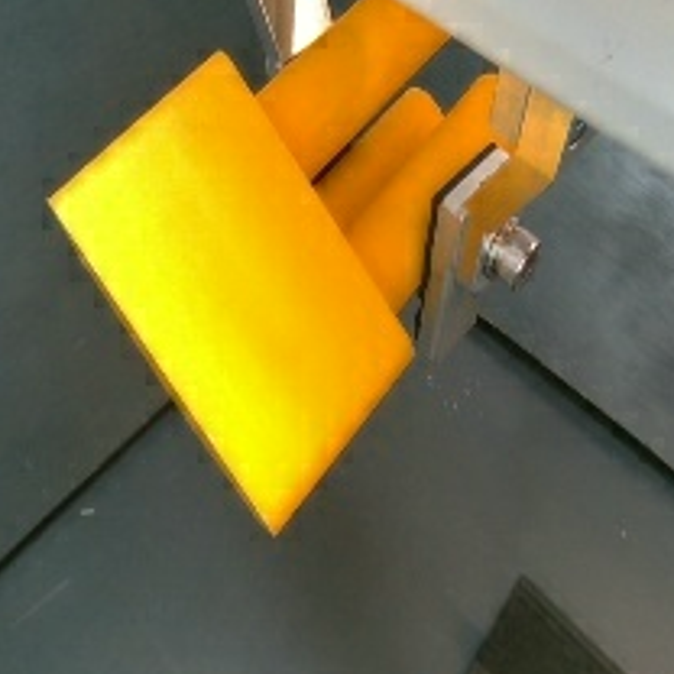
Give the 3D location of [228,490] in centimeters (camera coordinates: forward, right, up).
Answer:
(29.4, -6.3, -6.7)

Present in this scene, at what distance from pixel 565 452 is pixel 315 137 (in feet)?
0.850

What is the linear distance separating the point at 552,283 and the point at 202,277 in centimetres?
29.0

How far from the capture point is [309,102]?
0.394ft

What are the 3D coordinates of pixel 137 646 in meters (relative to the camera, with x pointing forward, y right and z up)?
(0.251, -0.101, -0.117)

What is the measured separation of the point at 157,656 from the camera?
0.249m

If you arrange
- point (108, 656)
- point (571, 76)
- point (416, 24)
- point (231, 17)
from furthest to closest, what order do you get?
point (231, 17) → point (108, 656) → point (416, 24) → point (571, 76)

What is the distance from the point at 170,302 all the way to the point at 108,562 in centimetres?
22.1

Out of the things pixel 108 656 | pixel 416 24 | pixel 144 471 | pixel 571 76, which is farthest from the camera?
pixel 144 471

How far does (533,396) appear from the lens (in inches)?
13.15

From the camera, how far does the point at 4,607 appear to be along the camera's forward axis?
0.847ft

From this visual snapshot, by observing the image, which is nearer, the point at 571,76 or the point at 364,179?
the point at 571,76

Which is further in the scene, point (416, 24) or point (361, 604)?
point (361, 604)

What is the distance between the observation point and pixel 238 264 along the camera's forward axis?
0.100 metres

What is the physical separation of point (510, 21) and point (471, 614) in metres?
0.246

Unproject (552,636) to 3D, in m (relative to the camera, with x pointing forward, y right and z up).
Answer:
(0.229, 0.100, -0.105)

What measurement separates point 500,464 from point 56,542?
258mm

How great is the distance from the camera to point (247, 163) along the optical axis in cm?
10.3

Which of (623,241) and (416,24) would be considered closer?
(416,24)

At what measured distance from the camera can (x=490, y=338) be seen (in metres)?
0.356

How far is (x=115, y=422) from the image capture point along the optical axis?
0.967ft

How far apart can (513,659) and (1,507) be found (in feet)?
0.873

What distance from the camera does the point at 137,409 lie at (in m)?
0.302
